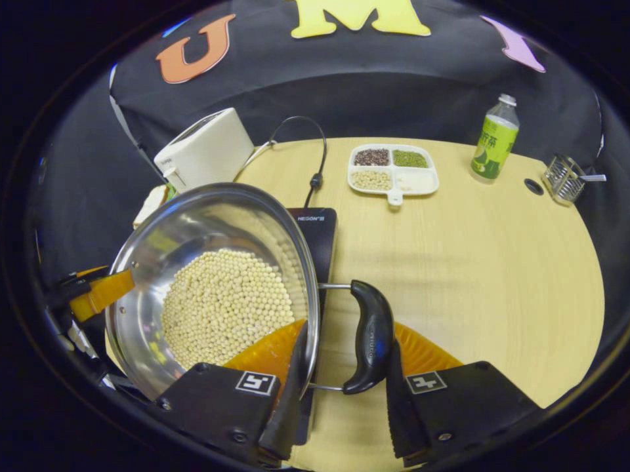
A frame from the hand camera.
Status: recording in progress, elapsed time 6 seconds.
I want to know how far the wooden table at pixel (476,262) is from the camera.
22.1 cm.

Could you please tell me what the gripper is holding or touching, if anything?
The pot's black handle

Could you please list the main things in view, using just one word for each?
Pot, beans, table, bottle, tray, toaster, cable, cooktop, letters, gripper

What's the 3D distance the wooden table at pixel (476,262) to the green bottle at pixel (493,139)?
23.9 cm.

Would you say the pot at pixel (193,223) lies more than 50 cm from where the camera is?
No.

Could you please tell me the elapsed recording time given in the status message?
The elapsed recording time is 6 seconds.

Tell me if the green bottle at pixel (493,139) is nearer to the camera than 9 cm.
No.

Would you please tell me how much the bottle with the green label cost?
I'm sorry, but I can't tell the bottle's price from the photo.

